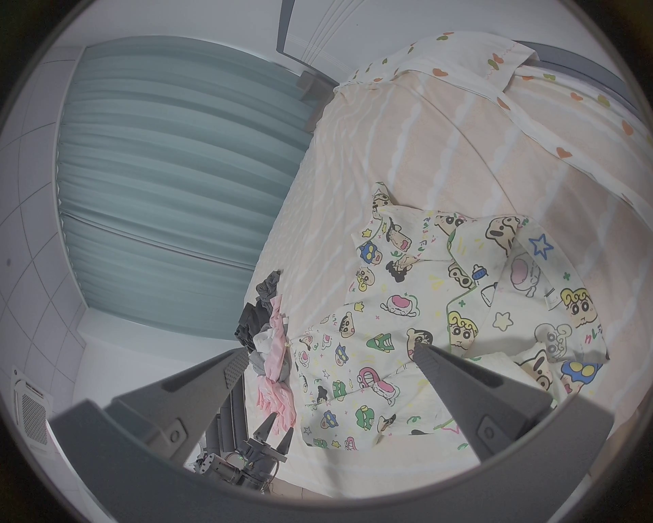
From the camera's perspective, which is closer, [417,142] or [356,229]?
[417,142]

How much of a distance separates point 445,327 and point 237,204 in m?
1.572

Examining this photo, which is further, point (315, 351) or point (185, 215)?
point (185, 215)

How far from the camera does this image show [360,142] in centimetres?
31.3

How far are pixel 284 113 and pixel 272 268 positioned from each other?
3.850 feet

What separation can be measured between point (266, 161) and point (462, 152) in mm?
1390

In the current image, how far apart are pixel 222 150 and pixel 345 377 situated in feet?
5.009

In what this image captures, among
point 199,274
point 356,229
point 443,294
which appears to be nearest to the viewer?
point 443,294

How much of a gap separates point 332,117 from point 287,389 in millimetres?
911

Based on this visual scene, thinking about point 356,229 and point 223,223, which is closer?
point 356,229

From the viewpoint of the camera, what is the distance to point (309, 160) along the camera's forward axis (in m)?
0.888

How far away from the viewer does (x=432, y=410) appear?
0.506 feet

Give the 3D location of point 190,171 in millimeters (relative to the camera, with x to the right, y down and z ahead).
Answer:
(-1053, -698, 1059)

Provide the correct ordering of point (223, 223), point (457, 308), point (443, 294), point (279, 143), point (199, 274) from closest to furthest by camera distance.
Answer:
point (457, 308)
point (443, 294)
point (279, 143)
point (223, 223)
point (199, 274)

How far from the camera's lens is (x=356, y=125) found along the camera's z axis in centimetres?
32.2

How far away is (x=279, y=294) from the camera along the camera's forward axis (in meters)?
0.777

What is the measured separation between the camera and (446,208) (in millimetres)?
205

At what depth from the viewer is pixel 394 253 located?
0.277 m

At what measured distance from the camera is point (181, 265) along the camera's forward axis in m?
1.481

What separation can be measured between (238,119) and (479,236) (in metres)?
1.528

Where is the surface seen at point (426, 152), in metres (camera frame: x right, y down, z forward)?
(0.142, -0.154, 0.204)

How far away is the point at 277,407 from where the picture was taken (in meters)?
0.479

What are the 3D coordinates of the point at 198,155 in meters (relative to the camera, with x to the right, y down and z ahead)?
(-0.959, -0.793, 1.014)
